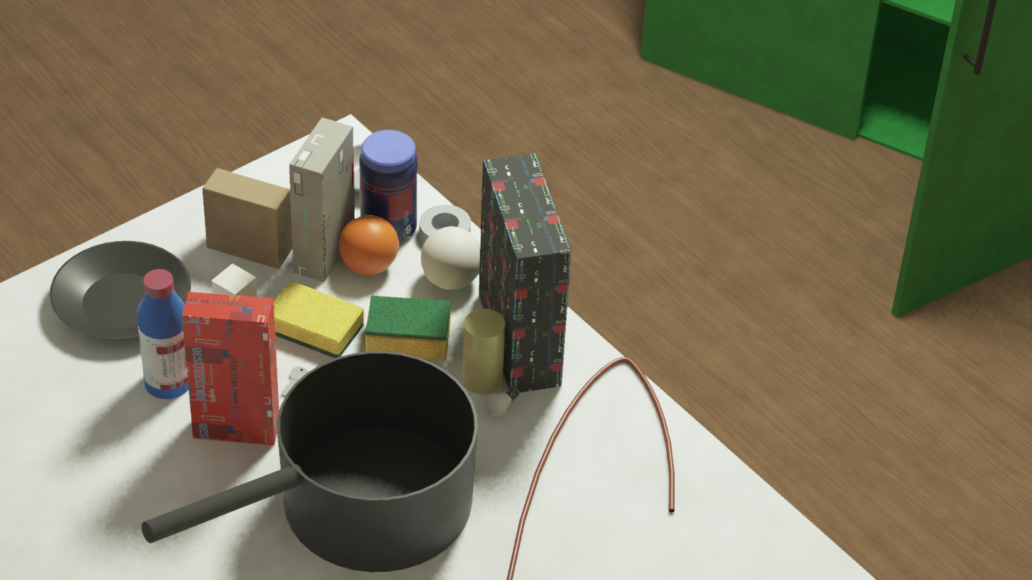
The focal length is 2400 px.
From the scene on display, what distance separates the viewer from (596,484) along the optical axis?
8.196ft

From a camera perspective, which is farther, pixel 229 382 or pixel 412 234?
pixel 412 234

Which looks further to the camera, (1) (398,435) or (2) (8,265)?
(2) (8,265)

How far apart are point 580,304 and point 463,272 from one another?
125.4cm

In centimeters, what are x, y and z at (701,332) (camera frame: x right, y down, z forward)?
(29.7, 6.8, 385.9)

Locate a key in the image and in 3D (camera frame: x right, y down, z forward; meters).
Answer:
[293,377], at (-0.239, 0.094, 2.586)

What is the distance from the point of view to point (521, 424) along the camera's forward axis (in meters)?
2.554

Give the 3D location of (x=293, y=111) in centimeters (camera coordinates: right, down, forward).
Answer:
(-38.9, -31.3, 420.9)

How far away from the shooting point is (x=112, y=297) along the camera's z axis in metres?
2.662

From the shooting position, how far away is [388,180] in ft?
8.750

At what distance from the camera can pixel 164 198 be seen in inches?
159.01

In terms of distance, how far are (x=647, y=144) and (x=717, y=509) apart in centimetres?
176.6

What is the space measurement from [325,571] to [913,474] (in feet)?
4.873

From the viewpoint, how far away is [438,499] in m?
2.357

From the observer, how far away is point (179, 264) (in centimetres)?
267.6

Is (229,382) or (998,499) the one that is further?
(998,499)

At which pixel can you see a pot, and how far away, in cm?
(367, 453), 251.2 cm

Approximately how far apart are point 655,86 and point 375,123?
51.0 cm

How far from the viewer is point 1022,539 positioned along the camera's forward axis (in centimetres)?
357.6
